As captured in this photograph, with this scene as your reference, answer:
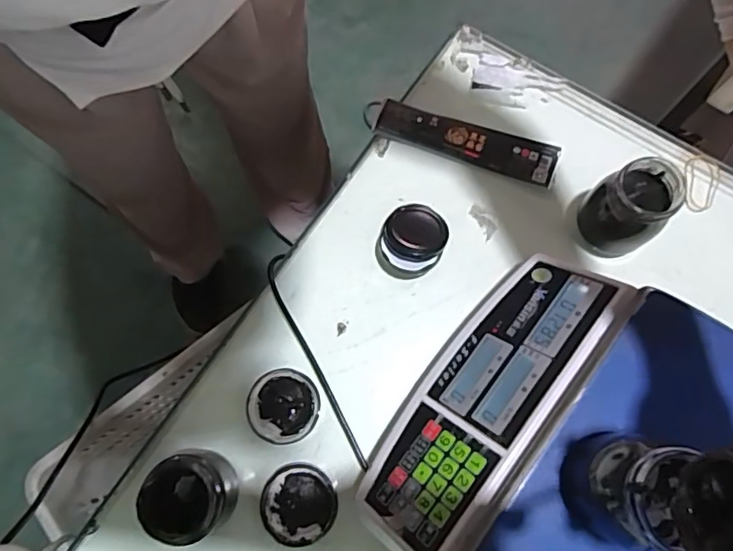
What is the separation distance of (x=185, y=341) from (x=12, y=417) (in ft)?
1.145

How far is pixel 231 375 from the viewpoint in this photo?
516 millimetres

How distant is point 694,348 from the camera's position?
15.50 inches

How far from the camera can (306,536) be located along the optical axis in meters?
0.465

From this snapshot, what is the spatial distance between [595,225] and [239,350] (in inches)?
13.79

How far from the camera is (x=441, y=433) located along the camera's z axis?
0.430 metres

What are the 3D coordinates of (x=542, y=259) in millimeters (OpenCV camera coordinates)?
(152, -13, 475)

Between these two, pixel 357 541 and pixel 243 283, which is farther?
pixel 243 283

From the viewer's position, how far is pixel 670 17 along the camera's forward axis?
1.309 meters

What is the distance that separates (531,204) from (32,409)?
1047 millimetres

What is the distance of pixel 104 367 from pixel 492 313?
951mm

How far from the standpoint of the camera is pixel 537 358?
42.5 centimetres

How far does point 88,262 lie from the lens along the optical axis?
3.970 ft

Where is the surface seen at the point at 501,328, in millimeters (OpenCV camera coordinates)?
(112, 44, 458)

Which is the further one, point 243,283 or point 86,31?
point 243,283

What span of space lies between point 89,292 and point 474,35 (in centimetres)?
97.9

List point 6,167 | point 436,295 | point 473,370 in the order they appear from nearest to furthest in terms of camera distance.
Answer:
point 473,370 < point 436,295 < point 6,167

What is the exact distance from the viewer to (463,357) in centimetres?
46.2

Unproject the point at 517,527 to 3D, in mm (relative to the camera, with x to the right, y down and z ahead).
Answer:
(99, 165, 361)

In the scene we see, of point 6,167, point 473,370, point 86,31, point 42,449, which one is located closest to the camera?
point 86,31

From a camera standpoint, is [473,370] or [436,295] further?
[436,295]

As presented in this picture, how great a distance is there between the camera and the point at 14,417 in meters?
1.078

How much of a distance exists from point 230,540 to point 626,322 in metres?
0.367
